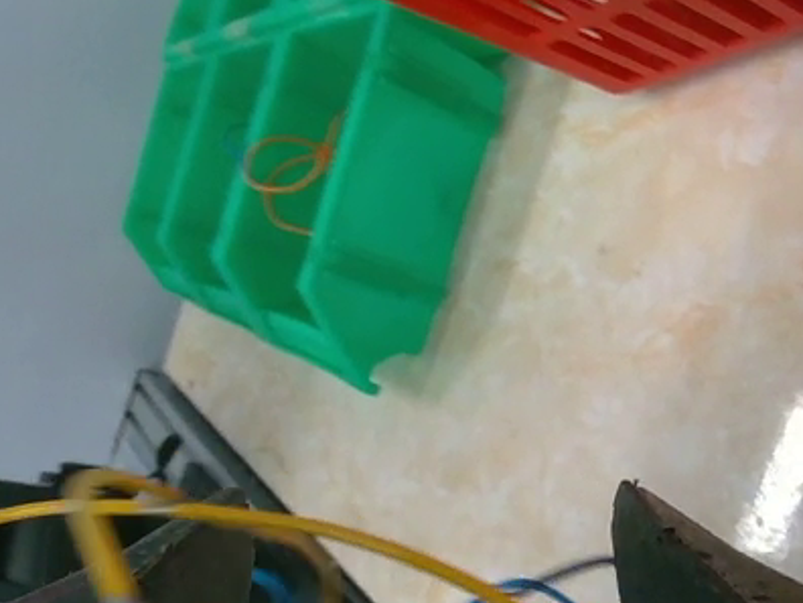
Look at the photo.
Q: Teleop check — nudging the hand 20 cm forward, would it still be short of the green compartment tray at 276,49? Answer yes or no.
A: yes
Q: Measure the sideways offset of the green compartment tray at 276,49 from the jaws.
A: 3.7 in left
